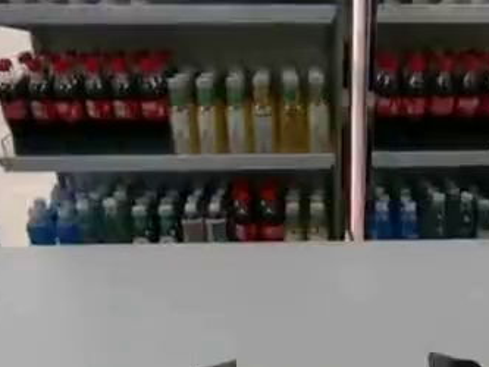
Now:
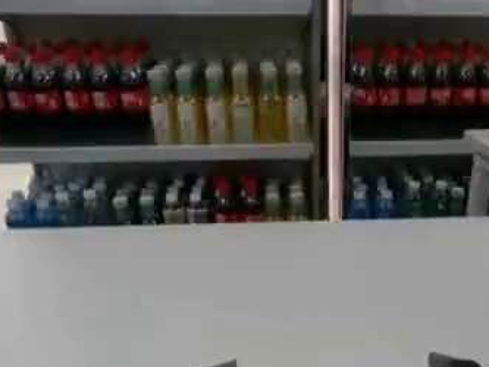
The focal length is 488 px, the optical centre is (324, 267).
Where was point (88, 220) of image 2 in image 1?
[107, 231]
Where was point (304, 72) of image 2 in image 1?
[327, 81]
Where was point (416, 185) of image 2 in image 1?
[441, 197]
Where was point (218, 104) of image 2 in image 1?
[238, 114]
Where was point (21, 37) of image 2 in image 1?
[46, 47]
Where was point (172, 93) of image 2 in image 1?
[193, 102]
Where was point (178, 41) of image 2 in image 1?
[200, 50]
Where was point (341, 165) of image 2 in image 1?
[363, 175]
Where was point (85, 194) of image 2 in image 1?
[106, 203]
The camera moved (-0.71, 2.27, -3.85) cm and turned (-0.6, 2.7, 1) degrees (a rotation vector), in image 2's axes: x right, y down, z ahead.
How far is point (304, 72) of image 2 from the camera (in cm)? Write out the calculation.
Match in image 1: (327, 81)
Lens distortion: small
Corrected for the turn = (327, 81) rotated by (0.6, -2.7, -1) degrees = (301, 75)
Disparity in x = 301 - 304 = -3 px, too small to triangulate
Depth ≈ 131.8 cm
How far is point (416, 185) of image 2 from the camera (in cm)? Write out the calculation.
Match in image 1: (441, 197)
Lens distortion: small
Corrected for the turn = (441, 197) rotated by (0.6, -2.7, -1) degrees = (416, 191)
Disparity in y = 191 - 185 = 6 px, too small to triangulate
Depth ≈ 144.3 cm
